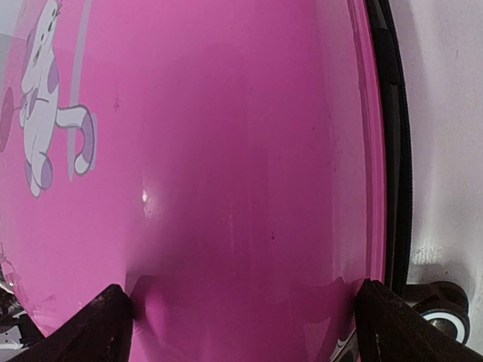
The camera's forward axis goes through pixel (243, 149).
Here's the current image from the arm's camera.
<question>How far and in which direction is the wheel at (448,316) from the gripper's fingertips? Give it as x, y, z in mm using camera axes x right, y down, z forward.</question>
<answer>(149, 71, 71)</answer>
